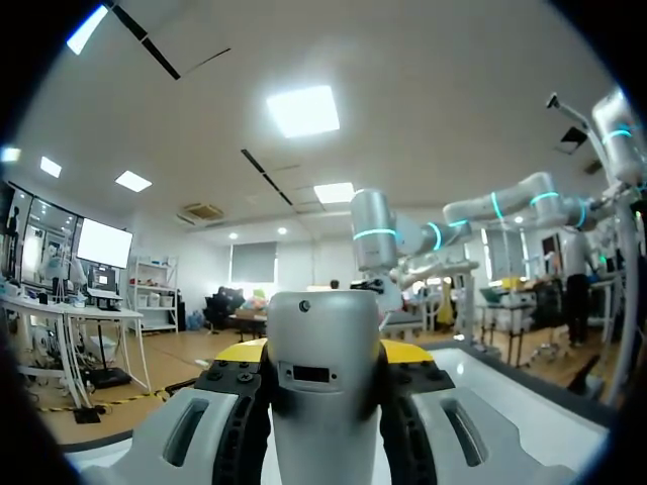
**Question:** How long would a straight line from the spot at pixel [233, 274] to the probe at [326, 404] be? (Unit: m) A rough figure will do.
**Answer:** 5.8

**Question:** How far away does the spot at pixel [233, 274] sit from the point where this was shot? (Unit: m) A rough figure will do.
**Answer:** 5.3

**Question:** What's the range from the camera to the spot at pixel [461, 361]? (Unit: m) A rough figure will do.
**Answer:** 0.5

